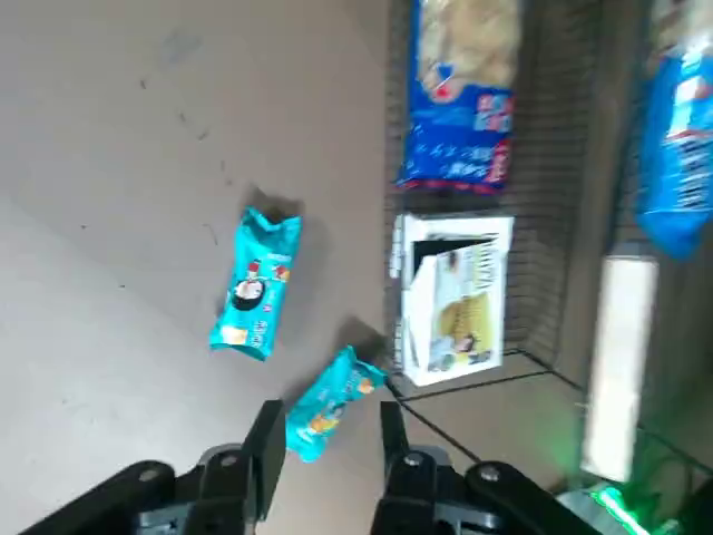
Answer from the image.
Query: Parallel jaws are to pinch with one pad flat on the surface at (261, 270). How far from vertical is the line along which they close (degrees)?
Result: 1
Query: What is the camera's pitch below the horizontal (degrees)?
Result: 68
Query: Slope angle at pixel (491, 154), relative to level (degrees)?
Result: 19
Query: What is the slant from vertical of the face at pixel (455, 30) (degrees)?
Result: 84
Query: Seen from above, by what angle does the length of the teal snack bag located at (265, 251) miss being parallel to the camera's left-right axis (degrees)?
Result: 74
